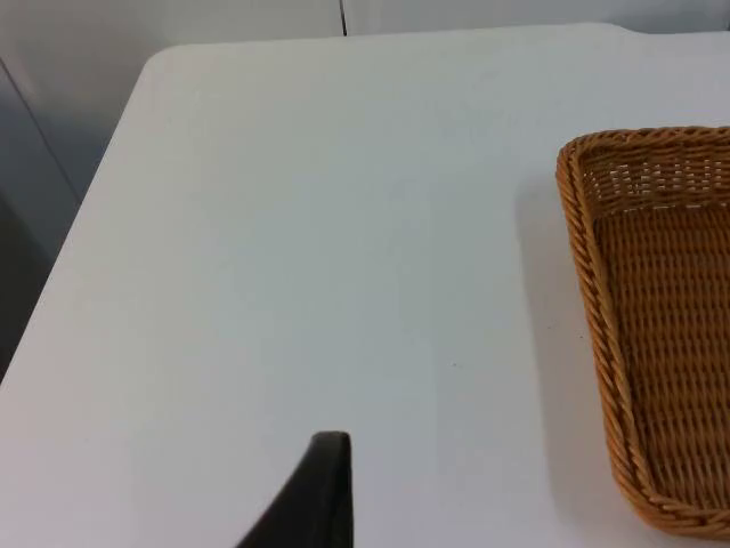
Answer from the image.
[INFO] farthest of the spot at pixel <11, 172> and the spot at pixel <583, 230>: spot at pixel <11, 172>
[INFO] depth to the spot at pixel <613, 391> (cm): 38.3
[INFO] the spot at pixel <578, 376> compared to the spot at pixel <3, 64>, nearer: spot at pixel <578, 376>
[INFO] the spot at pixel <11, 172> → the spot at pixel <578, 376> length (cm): 76.9
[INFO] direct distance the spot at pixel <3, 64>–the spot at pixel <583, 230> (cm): 66.4
